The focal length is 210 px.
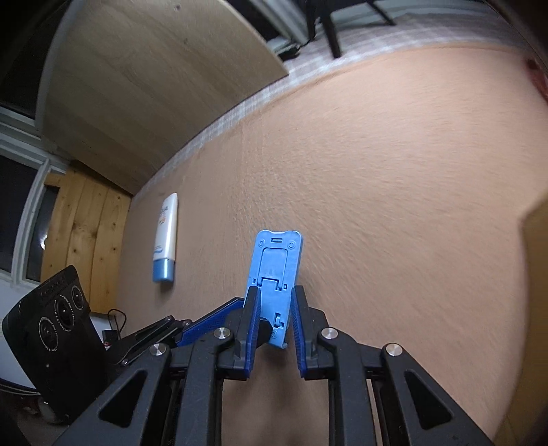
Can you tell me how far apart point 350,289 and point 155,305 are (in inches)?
12.28

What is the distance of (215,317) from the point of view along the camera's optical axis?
13.3 centimetres

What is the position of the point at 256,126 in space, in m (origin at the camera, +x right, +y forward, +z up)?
(-0.024, 0.253, 0.148)

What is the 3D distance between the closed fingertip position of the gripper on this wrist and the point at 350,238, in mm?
70

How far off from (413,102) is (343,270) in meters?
0.17

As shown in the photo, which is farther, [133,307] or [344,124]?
[133,307]

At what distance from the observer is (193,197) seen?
298 millimetres

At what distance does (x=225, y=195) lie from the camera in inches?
9.89

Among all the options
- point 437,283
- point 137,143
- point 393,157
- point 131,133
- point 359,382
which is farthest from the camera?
point 137,143

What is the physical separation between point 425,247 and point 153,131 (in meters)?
0.48

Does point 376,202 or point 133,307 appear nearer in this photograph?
point 376,202

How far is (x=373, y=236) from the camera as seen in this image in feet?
0.47

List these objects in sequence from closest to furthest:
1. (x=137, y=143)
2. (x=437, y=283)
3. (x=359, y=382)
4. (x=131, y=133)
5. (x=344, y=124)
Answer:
(x=359, y=382) → (x=437, y=283) → (x=344, y=124) → (x=131, y=133) → (x=137, y=143)

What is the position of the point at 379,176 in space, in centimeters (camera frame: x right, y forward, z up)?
(8.3, 14.8, 4.9)

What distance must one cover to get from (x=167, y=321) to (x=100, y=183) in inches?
24.97

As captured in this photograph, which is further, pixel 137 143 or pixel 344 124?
pixel 137 143

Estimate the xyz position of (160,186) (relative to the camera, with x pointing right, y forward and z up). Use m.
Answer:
(-0.248, 0.402, 0.111)

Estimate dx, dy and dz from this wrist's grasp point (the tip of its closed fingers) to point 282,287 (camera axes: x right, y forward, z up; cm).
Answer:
(0.4, 0.1, 0.5)

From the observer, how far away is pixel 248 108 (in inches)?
11.34

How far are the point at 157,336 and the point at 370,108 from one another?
0.28 meters

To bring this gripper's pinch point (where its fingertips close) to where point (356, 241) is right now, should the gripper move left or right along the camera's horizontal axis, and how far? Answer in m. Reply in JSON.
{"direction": "right", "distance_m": 0.060}

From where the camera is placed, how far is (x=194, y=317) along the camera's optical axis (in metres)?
0.23

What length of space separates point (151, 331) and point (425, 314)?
200mm

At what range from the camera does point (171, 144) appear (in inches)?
15.09

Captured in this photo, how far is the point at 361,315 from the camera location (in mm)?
133

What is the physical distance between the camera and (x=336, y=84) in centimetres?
19.4

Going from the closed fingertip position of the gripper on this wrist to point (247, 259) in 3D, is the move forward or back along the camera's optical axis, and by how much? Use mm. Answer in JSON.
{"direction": "forward", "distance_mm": 77}
